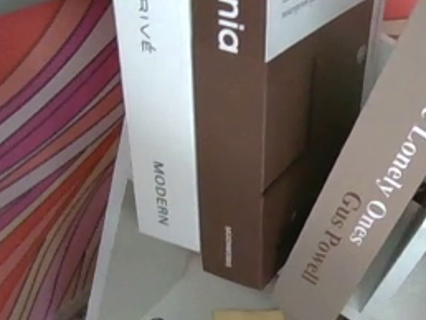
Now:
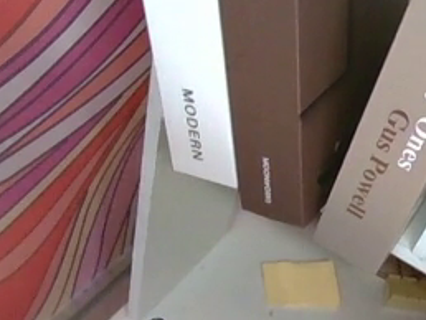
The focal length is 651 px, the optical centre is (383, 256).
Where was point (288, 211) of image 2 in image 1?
[247, 276]
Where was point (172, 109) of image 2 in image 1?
[142, 178]
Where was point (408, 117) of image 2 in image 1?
[360, 199]
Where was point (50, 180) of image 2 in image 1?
[10, 230]
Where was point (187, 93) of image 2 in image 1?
[158, 165]
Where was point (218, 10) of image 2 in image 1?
[193, 97]
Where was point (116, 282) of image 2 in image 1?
out of view
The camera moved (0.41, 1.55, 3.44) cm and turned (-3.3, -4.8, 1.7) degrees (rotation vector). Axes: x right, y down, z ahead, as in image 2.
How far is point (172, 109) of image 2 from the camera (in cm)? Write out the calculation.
Same point in image 1: (142, 178)
Lens distortion: small
Corrected for the turn = (142, 178) rotated by (3.3, 4.8, -1.7) degrees = (198, 149)
Shift in y = 149 - 109 = 40 px
Pixels from centre = 149 - 256 = -107 px
Depth = (focal length * move down - pixels from centre * move ahead) / shift = (651 * 1.55 - (-107) * 3.44) / 40 = (1009.05 - (-368.08)) / 40 = 1377.13 / 40 = 34.4 cm
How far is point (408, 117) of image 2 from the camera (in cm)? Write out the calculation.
Same point in image 1: (360, 199)
Lens distortion: small
Corrected for the turn = (360, 199) rotated by (3.3, 4.8, -1.7) degrees = (412, 161)
Shift in y = 161 - 117 = 44 px
Pixels from centre = 161 - 256 = -95 px
Depth = (focal length * move down - pixels from centre * move ahead) / shift = (651 * 1.55 - (-95) * 3.44) / 44 = (1009.05 - (-326.8)) / 44 = 1335.85 / 44 = 30.4 cm
